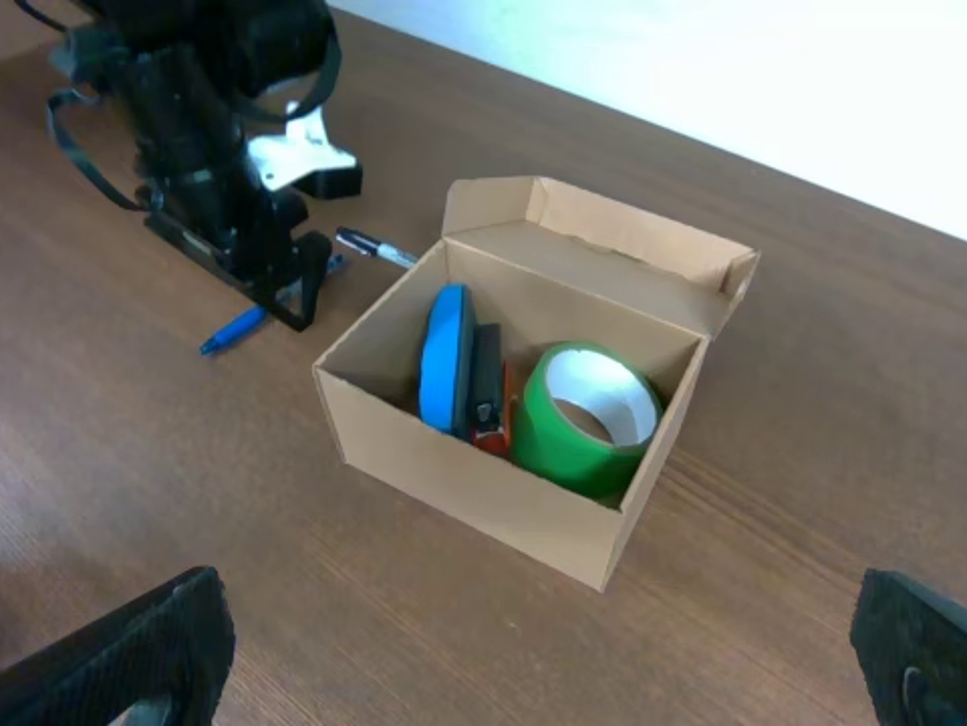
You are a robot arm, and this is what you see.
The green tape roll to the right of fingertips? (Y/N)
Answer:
Y
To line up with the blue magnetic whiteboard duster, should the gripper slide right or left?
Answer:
left
